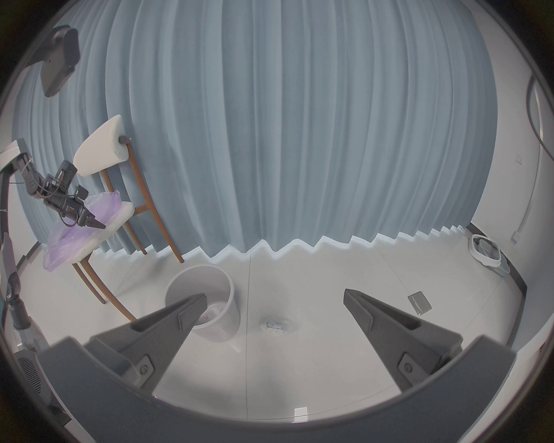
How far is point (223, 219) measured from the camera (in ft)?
2.46

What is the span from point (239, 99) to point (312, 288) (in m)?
0.81

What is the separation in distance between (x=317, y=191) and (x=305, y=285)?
1.393ft

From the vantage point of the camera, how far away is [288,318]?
0.51m

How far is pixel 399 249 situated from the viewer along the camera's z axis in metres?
0.74

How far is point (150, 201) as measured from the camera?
500 millimetres

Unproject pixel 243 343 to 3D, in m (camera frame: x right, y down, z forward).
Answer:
(-0.117, 0.433, 0.435)

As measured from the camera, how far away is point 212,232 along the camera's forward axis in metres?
0.72

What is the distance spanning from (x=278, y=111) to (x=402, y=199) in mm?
775

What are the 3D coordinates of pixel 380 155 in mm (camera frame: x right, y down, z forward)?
(465, -298, 550)

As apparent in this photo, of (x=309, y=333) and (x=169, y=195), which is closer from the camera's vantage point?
(x=309, y=333)

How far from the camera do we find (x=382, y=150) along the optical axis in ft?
1.76

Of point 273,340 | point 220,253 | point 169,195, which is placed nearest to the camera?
point 273,340

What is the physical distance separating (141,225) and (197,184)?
512 mm

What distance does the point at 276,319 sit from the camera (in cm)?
49.4

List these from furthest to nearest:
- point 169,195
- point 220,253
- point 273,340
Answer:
point 220,253 > point 169,195 > point 273,340

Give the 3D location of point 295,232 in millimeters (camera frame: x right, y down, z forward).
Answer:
(108, 53, 829)

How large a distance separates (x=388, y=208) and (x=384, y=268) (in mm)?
327

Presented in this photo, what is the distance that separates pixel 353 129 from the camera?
50.1 centimetres

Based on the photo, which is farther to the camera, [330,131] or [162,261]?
[162,261]

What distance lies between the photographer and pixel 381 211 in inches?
27.87

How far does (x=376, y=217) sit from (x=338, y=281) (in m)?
0.42

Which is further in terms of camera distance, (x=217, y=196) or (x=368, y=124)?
(x=217, y=196)
